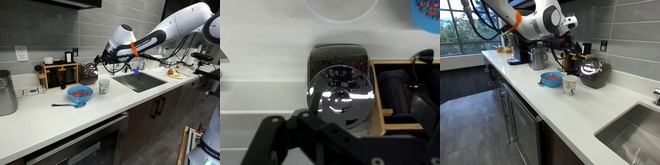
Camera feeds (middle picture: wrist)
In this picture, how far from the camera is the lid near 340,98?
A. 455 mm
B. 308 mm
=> B.
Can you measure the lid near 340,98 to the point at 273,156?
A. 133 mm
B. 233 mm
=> B.
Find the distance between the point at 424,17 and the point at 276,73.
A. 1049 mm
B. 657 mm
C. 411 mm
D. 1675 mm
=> C.
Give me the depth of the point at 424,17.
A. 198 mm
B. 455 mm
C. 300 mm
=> C.
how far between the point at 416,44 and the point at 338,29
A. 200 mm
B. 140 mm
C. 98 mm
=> A.
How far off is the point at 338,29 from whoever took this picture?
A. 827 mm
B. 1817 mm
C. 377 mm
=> C.
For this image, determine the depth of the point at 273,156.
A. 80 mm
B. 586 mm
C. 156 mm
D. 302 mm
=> A.
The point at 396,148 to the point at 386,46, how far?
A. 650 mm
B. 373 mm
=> B.
